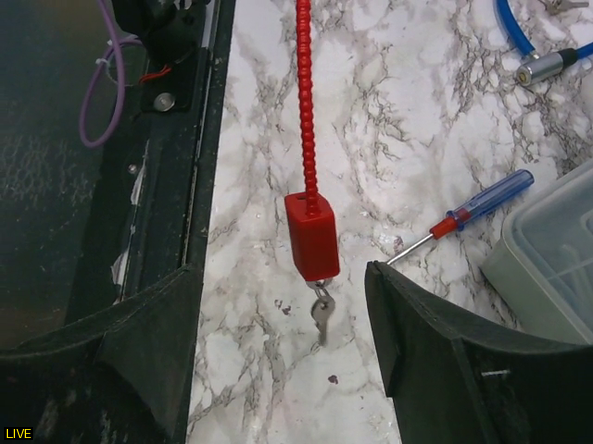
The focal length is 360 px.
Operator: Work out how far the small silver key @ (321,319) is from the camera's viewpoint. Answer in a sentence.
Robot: The camera is separated from the small silver key @ (321,319) by 36.2 centimeters.
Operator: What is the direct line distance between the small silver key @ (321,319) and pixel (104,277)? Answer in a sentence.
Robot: A string stretched from the small silver key @ (321,319) to pixel (104,277) would measure 25.0 centimeters.
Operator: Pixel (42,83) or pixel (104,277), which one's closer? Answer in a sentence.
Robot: In the depth comparison of pixel (104,277) and pixel (42,83), the closer one is pixel (104,277).
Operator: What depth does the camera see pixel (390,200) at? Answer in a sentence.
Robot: Seen from the camera, pixel (390,200) lies at a depth of 39.6 centimeters.
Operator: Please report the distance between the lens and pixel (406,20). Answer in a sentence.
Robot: Pixel (406,20) is at a depth of 48.2 centimeters.
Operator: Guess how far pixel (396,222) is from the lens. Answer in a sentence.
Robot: From where the picture was taken, pixel (396,222) is about 38.7 centimeters away.
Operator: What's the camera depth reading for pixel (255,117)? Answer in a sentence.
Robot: Relative to the camera, pixel (255,117) sits at a depth of 46.1 centimeters.
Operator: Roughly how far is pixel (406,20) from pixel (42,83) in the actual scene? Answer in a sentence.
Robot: Pixel (42,83) lies at a distance from pixel (406,20) of about 53.2 centimeters.
